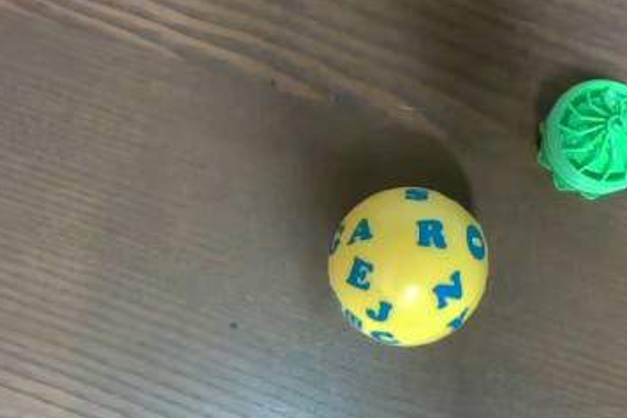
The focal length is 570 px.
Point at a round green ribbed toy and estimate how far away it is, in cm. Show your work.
Position in the image: (599, 150)
Opposite edges: (598, 80), (598, 194)
Apparent span = 194 − 80 = 114 px
Physical span ≈ 5.3 cm
Depth = focal length × physical span ÷ apparent span = 570 × 5.3 ÷ 114 = 26.5 cm
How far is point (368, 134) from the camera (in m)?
0.28
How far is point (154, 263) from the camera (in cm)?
27.2
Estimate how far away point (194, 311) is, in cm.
27.1
